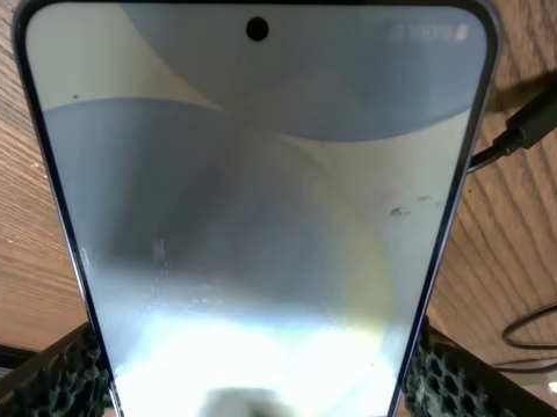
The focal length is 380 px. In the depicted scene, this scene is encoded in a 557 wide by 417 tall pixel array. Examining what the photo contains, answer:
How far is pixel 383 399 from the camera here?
0.097 meters

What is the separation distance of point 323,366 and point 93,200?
64mm

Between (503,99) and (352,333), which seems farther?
(503,99)

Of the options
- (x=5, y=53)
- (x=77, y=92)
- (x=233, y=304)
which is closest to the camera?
(x=77, y=92)

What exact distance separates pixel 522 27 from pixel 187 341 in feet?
0.390

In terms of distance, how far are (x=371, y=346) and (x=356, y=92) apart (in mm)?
58

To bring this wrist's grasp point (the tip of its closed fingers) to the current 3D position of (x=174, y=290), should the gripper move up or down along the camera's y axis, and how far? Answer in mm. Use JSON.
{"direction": "up", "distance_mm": 17}

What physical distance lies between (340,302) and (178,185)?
42 millimetres

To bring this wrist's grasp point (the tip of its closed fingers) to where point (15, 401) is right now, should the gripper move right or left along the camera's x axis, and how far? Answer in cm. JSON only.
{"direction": "left", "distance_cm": 3.8}

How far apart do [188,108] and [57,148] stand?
0.97 inches

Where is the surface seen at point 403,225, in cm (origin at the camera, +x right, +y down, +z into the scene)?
(2.4, 0.3, 7.3)

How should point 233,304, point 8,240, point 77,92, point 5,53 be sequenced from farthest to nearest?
point 8,240 → point 5,53 → point 233,304 → point 77,92

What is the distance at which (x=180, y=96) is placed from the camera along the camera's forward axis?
61 mm

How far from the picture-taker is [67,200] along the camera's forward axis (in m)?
0.069

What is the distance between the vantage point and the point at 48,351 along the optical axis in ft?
0.241

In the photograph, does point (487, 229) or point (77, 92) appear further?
point (487, 229)

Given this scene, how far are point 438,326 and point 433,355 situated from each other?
0.876ft

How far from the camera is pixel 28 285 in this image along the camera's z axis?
9.24 inches

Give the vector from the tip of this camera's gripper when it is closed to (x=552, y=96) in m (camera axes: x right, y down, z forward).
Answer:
(0.086, -0.067, 0.019)

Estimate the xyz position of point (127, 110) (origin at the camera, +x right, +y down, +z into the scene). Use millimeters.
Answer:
(-25, -16, 62)

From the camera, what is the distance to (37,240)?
188mm

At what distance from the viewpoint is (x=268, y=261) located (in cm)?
7.6

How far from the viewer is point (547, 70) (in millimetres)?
115

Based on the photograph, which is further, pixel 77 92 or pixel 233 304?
pixel 233 304

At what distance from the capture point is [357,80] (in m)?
0.061

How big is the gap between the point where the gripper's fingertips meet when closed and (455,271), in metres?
0.175

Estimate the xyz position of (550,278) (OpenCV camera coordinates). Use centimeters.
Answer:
(17.2, 4.4, 24.3)
